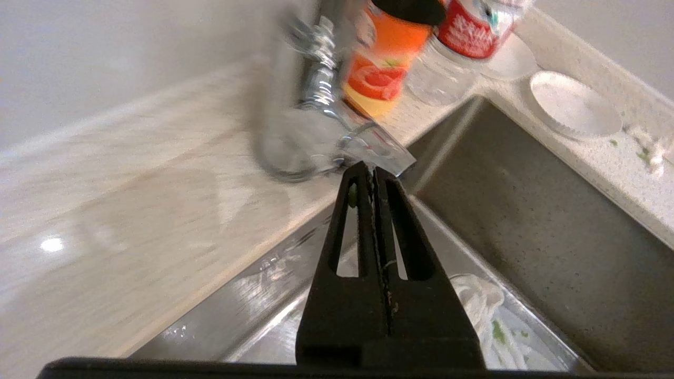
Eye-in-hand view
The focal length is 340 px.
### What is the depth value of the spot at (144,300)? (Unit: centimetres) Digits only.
17.6

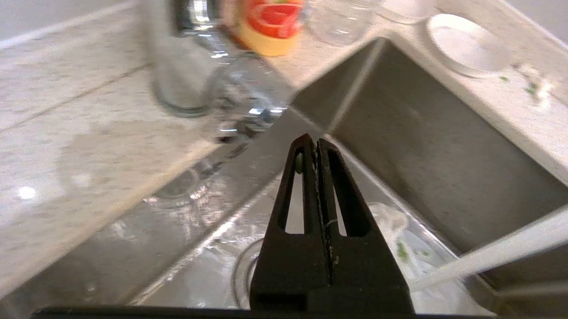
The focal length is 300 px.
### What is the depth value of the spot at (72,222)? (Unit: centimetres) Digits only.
16.9

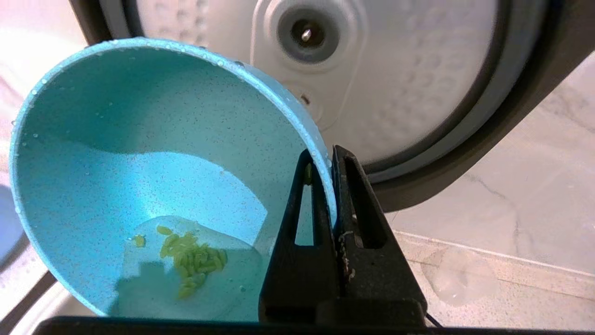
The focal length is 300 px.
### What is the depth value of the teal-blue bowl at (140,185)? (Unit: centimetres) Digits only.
16.7

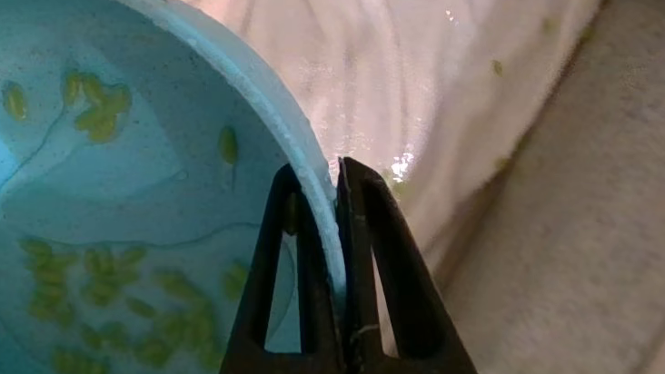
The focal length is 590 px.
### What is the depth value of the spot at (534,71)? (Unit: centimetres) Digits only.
38.0

